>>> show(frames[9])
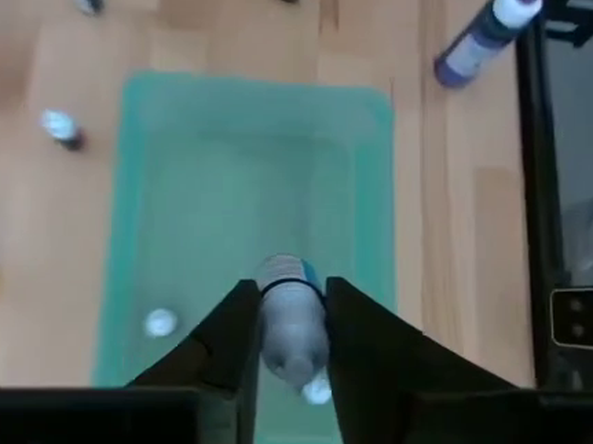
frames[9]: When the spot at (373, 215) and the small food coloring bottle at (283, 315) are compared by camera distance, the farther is the spot at (373, 215).
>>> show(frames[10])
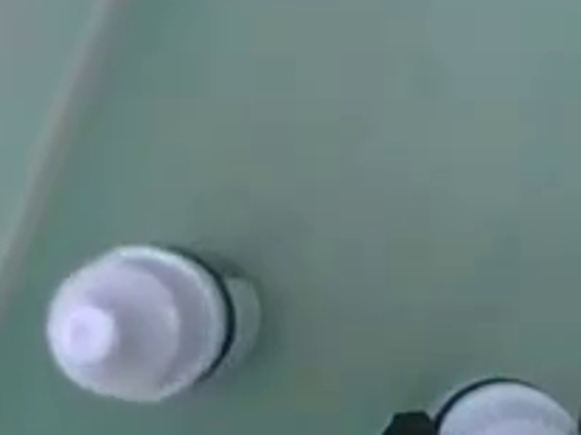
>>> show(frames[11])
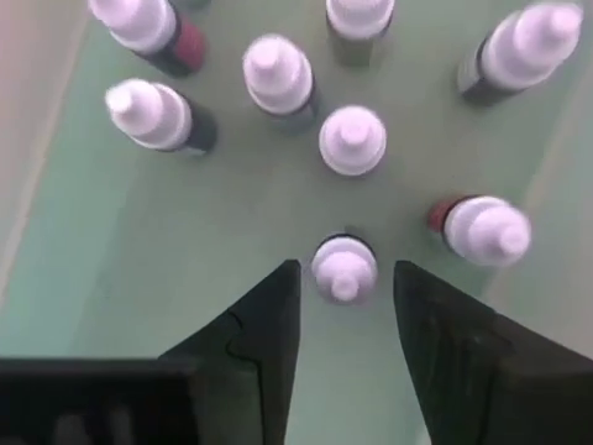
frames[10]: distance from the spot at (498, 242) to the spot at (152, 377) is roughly five centimetres
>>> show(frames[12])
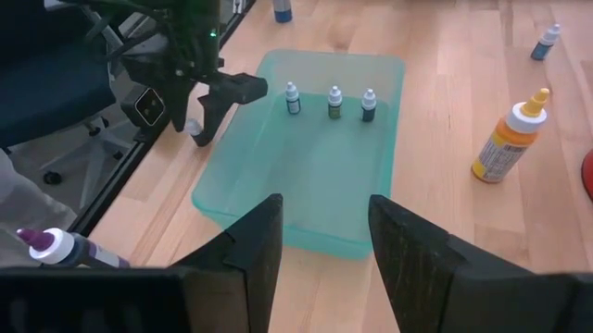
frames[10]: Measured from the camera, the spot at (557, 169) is thirteen centimetres away.
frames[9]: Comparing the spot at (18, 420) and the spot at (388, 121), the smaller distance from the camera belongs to the spot at (18, 420).
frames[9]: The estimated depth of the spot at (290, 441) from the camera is thirty-one centimetres.
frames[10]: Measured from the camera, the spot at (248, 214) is thirteen centimetres away.
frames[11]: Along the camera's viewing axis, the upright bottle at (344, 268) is ten centimetres out.
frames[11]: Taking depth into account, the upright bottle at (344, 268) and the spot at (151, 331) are nine centimetres apart.
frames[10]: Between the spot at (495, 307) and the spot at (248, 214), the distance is four centimetres.
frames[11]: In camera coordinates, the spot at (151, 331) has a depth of fifteen centimetres.
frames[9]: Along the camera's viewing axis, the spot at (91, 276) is thirty-one centimetres out.
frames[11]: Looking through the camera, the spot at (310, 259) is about fourteen centimetres away.
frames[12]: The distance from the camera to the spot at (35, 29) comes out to one hundred seventeen centimetres.
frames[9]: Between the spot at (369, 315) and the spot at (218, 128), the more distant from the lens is the spot at (218, 128).
